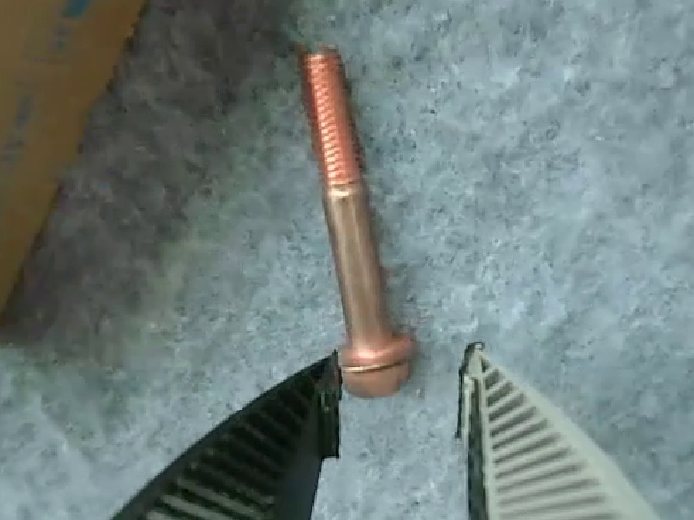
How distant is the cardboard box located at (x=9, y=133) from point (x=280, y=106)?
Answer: 52 mm
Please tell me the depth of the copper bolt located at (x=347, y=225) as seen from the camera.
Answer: Roughly 136 mm from the viewpoint.
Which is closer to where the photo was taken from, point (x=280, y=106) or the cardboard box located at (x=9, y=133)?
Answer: The cardboard box located at (x=9, y=133), it seems.
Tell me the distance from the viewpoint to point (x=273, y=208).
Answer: 147 mm or so.
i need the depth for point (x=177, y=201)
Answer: Its depth is about 150 mm.
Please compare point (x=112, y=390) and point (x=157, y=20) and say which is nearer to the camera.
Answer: point (x=157, y=20)
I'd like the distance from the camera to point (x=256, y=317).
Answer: Looks like 154 mm.
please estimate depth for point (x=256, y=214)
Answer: 148 mm from the camera.
